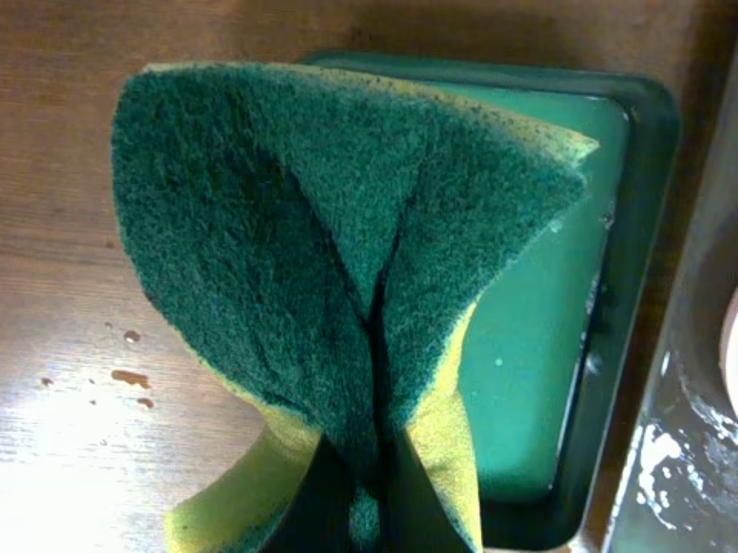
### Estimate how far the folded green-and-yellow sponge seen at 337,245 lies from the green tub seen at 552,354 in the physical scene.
25.1 centimeters

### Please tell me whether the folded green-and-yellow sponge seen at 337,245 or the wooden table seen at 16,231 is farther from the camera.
The wooden table

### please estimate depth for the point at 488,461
32.4 centimeters

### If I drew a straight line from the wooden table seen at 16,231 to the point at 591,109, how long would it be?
33.9 centimeters

